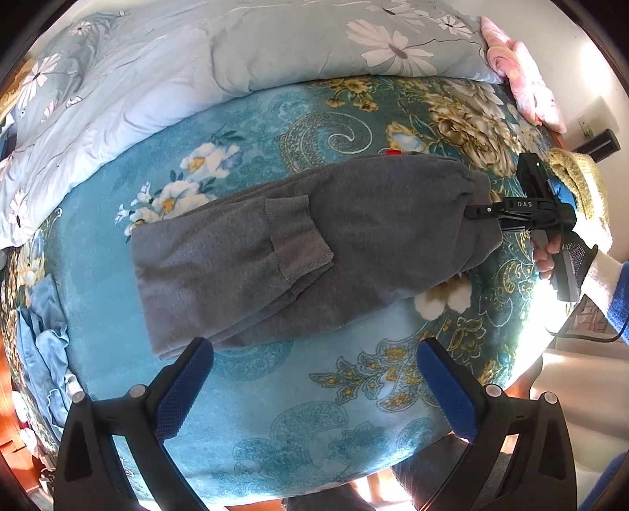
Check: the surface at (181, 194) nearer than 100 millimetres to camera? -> no
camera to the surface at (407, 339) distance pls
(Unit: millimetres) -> approximately 299 millimetres
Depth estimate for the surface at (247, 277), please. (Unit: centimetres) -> approximately 25.4 centimetres
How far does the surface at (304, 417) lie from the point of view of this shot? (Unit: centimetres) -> approximately 28.0 centimetres
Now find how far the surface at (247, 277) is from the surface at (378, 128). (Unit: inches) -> approximately 12.2 inches
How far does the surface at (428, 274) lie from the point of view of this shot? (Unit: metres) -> approximately 0.278 metres
